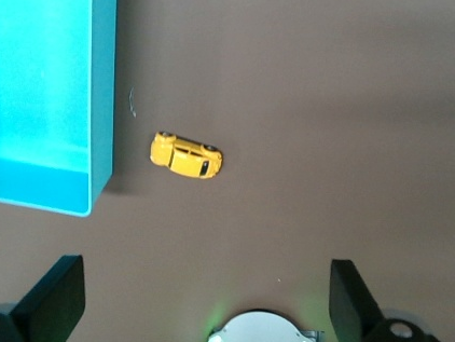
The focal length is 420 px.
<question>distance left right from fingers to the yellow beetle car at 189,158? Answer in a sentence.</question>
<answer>The side-to-side move that centers the gripper on the yellow beetle car at 189,158 is 5 centimeters left.</answer>
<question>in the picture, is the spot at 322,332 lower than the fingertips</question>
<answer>Yes.</answer>
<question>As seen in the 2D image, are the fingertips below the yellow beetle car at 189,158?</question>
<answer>Yes.</answer>
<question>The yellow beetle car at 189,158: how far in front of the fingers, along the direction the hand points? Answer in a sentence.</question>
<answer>Measured along the approach axis, the fingertips are short of the yellow beetle car at 189,158 by 43 centimeters.</answer>
